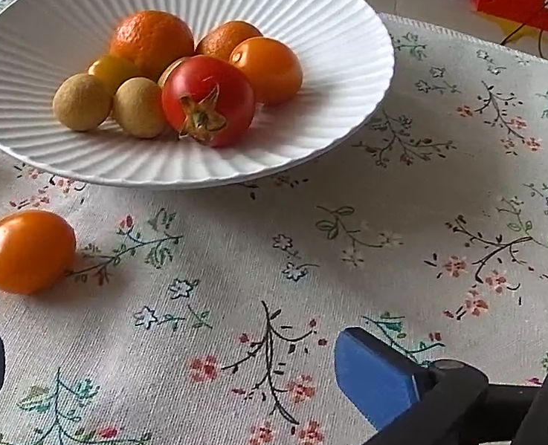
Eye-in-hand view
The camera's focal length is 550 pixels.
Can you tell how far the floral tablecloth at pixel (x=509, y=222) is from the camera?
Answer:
25.2 centimeters
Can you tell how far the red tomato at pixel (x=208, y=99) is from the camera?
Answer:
20.5 centimeters
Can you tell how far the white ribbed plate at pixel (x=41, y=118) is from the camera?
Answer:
22.8 centimeters
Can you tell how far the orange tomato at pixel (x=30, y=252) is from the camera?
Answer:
19.0 centimeters
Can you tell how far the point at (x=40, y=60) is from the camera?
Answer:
26.0 centimeters
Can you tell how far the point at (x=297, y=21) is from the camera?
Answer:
29.2 centimeters
